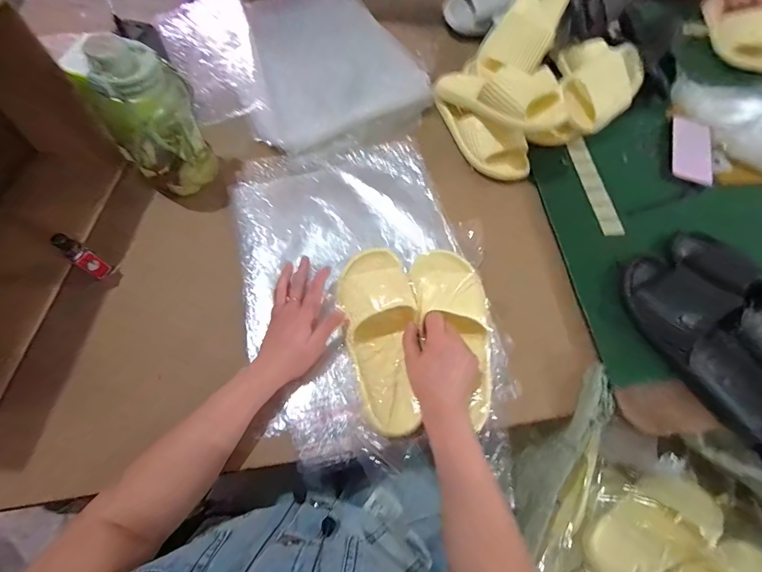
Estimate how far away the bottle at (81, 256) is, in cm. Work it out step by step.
Edges: (51, 236), (107, 276)
Physical size across the view ≈ 9.1 cm
Size in pixels = sqrt((107 - 51)^2 + (276 - 236)^2) = 69 px
Focal length ≈ 370 px
Depth = focal length * physical size / size in pixels = 370 * 9.1 / 69 = 48.8 cm
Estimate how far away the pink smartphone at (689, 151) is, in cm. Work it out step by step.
Edges: (691, 120), (691, 183)
Physical size across the view ≈ 11.7 cm
Size in pixels = 183 - 120 = 63 px
Depth = focal length * physical size / size in pixels = 370 * 11.7 / 63 = 68.7 cm
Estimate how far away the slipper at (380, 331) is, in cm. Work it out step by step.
Edges: (364, 250), (404, 436)
Physical size across the view ≈ 24.9 cm
Size in pixels = sqrt((404 - 364)^2 + (436 - 250)^2) = 190 px
Depth = focal length * physical size / size in pixels = 370 * 24.9 / 190 = 48.5 cm
